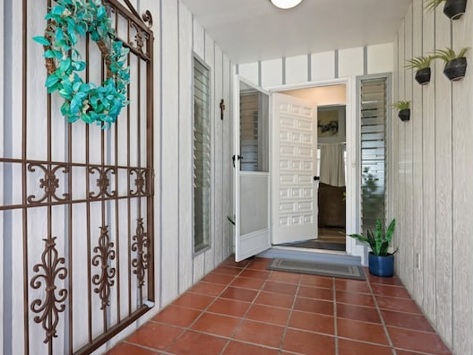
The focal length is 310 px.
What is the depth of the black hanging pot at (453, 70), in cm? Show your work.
Edge pixels: (455, 58), (455, 81)
True size ≈ 11.6 cm
Apparent size = 81 - 58 = 23 px
Depth = focal length · true size / apparent size = 310 · 11.6 / 23 = 156.3 cm
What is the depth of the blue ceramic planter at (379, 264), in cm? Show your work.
Edge pixels: (368, 264), (393, 264)
True size ≈ 25.9 cm
Apparent size = 393 - 368 = 25 px
Depth = focal length · true size / apparent size = 310 · 25.9 / 25 = 321.2 cm
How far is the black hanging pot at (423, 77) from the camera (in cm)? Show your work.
Edge pixels: (423, 67), (423, 85)
True size ≈ 11.9 cm
Apparent size = 85 - 67 = 18 px
Depth = focal length · true size / apparent size = 310 · 11.9 / 18 = 204.9 cm
